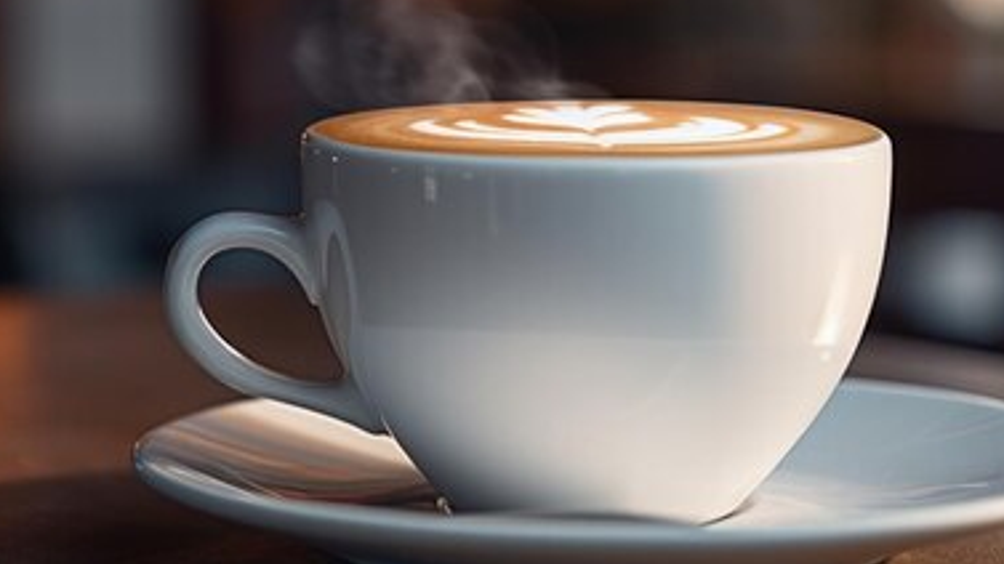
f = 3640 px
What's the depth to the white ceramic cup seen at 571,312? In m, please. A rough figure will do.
About 0.57 m.
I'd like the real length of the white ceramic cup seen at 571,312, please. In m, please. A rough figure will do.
About 0.11 m.
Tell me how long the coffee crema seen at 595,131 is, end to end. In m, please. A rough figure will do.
About 0.09 m.
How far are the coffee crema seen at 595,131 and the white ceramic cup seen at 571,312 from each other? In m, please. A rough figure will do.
About 0.04 m.
